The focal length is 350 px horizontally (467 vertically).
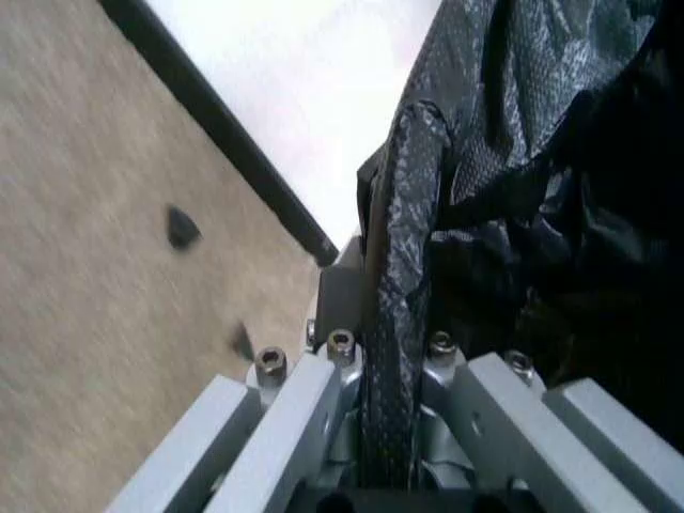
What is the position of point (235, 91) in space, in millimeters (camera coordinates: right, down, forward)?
(-137, -166, 458)

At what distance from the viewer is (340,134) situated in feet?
1.558

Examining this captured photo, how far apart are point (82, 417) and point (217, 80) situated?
12.78 inches

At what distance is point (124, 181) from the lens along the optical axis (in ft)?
1.305

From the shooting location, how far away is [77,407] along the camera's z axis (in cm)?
32.5

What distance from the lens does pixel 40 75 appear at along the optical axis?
346 mm

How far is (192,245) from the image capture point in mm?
457

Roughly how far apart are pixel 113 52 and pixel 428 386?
1.574 feet

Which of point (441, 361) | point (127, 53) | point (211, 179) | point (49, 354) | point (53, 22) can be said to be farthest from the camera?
point (211, 179)

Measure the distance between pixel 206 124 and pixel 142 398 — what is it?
282 mm

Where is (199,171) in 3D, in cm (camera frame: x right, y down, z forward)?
(-19.5, -9.1, 48.2)

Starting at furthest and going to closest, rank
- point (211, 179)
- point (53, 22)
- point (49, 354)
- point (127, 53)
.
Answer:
point (211, 179), point (127, 53), point (53, 22), point (49, 354)

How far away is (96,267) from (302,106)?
27.6cm

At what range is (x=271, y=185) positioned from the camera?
1.814ft

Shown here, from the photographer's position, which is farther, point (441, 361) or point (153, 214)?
point (153, 214)

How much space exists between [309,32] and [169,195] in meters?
0.231

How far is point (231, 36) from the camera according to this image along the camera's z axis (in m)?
0.410

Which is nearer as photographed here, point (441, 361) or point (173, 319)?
point (441, 361)

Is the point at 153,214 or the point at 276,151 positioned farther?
the point at 276,151

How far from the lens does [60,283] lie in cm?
33.2

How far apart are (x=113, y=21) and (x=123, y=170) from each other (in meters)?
0.138

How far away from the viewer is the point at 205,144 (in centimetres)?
49.6

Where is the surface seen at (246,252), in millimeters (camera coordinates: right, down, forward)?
(-142, -7, 530)
